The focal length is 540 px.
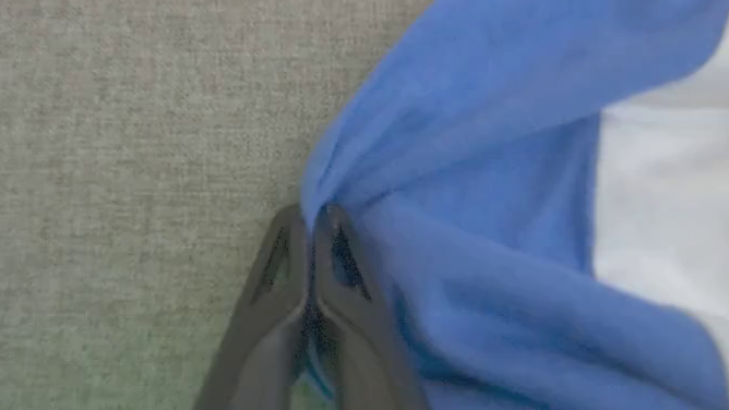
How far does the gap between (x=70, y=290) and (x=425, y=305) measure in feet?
0.220

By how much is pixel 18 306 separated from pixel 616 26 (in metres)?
0.140

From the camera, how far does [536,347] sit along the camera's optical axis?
4.15 inches

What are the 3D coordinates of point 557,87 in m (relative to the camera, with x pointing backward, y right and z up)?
(-0.118, 0.040, 0.025)

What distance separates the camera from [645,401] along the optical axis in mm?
101

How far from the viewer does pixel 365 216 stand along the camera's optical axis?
10.8 centimetres

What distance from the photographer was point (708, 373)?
0.328ft

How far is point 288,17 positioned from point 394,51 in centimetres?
2.4

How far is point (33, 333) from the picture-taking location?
0.093 m

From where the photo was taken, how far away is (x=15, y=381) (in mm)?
91

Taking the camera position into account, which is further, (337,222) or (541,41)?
(541,41)

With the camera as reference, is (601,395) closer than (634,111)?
Yes

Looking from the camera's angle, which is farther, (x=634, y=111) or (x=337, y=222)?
(x=634, y=111)

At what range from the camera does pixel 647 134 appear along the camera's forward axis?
0.121 meters

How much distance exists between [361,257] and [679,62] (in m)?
0.083

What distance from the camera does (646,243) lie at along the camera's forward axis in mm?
115

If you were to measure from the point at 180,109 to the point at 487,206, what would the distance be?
6.6 centimetres

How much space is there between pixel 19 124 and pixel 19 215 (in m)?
0.020

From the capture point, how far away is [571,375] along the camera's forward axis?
10.3 cm

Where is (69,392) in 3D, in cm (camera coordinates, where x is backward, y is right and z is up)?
(-9.2, -5.4, -3.4)

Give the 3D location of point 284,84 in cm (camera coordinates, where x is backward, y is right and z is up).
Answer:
(-11.0, -1.7, 2.6)
